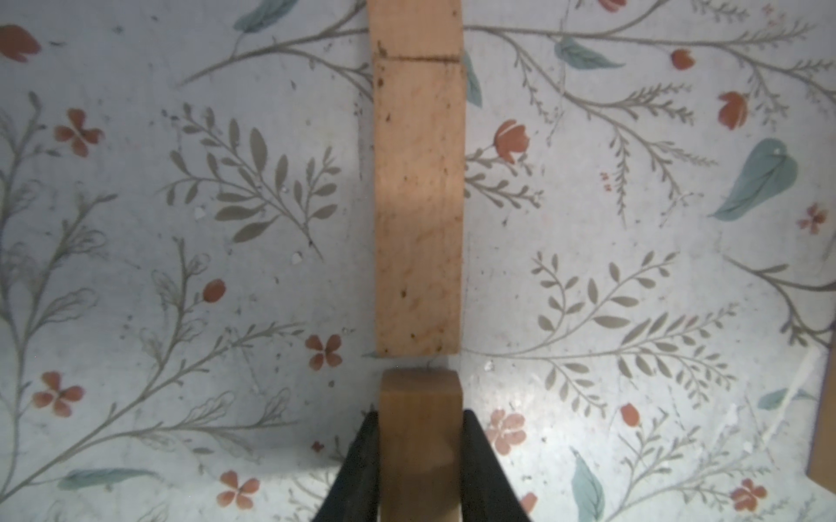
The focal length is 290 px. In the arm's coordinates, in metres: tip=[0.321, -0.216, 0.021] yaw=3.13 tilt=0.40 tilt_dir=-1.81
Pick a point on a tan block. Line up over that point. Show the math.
Tan block: pixel (421, 452)
Spot straight below the gripper: (418, 425)
Error right in the image ≈ -0.001 m
Error up in the image ≈ 0.000 m
Image right, in the arm's axes = (cos(yaw), sin(yaw)) = (cos(3.13), sin(3.13)) = (-1.000, 0.012)
Image up, in the arm's axes = (-sin(yaw), cos(yaw)) = (-0.012, -1.000)
Move = error right × image right + error up × image up = -0.001 × (-1.000, 0.012) + 0.000 × (-0.012, -1.000) = (0.001, 0.000) m
New position = tip + move = (0.321, -0.216) + (0.001, 0.000) = (0.322, -0.216) m
Length of the move = √(0.001² + 0.000²) = 0.001 m
Lined up before the move (within 0.02 m)? 0.001 < 0.02, so yes
